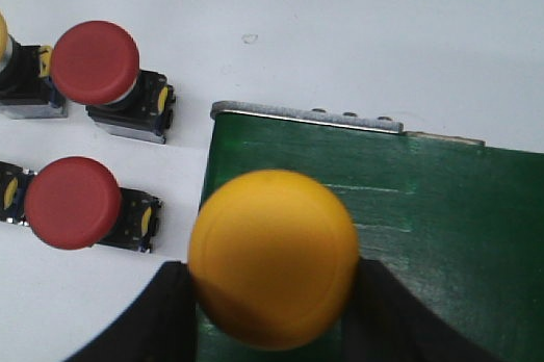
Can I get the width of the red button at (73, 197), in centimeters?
3.7
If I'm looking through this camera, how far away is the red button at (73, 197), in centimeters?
20.4
